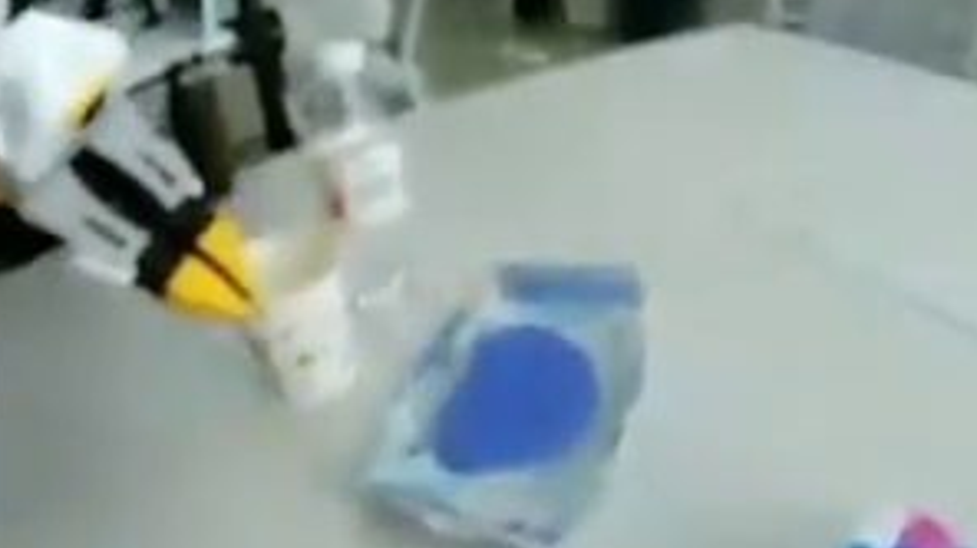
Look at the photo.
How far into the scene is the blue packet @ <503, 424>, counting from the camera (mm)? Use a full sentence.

The blue packet @ <503, 424> has a depth from the camera of 354 millimetres.

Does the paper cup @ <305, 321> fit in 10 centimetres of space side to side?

Yes

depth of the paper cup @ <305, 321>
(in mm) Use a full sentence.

The paper cup @ <305, 321> lies at roughly 358 millimetres from the camera.

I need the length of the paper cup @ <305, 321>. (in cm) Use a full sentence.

The maximum extent of the paper cup @ <305, 321> is roughly 9.9 centimetres.

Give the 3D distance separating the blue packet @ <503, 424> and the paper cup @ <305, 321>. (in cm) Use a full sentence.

Measured point to point, the blue packet @ <503, 424> and the paper cup @ <305, 321> are 11.6 centimetres apart.

